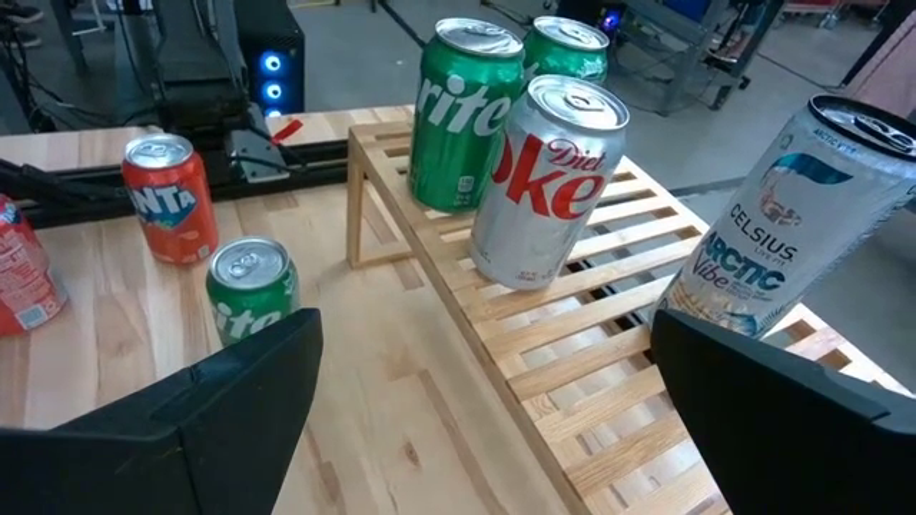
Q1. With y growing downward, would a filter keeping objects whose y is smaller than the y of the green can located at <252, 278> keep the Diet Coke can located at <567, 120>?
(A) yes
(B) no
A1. (A) yes

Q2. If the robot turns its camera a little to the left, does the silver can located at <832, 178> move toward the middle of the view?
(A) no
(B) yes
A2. (A) no

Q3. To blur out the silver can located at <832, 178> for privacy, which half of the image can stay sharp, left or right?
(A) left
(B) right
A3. (A) left

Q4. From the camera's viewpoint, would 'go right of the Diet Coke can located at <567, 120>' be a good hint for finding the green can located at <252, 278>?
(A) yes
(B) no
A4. (B) no

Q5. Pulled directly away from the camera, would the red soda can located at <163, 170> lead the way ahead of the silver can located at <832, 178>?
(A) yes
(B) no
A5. (A) yes

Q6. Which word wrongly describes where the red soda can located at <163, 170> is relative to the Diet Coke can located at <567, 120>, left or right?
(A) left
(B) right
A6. (B) right

